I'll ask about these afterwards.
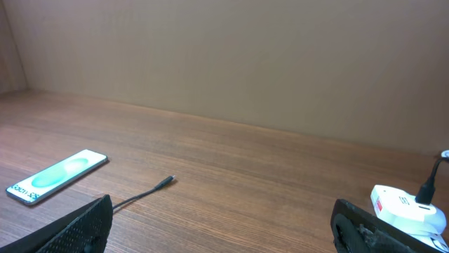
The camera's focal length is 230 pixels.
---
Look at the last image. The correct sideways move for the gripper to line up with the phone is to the left.
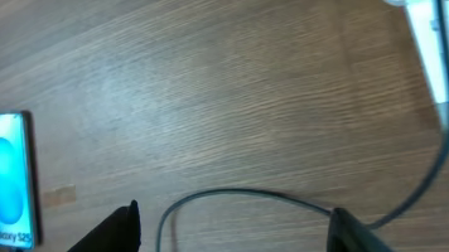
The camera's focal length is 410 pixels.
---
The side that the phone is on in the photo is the left.
